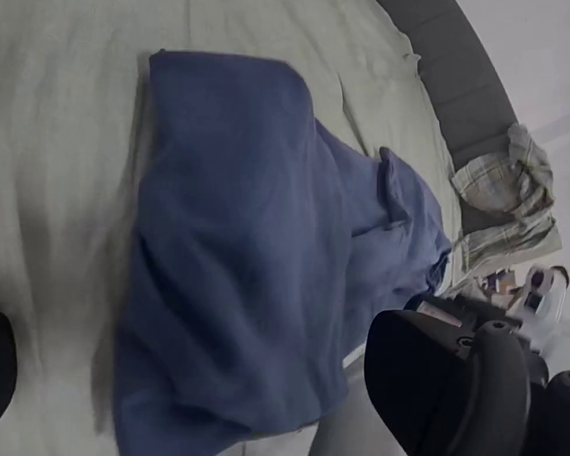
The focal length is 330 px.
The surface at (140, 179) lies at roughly 12 cm from the camera.
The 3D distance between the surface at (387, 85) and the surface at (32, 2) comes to 62 cm.
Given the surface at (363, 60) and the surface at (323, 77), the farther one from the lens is the surface at (363, 60).
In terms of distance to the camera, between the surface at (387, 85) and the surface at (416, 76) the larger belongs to the surface at (416, 76).
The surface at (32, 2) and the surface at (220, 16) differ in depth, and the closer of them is the surface at (32, 2).
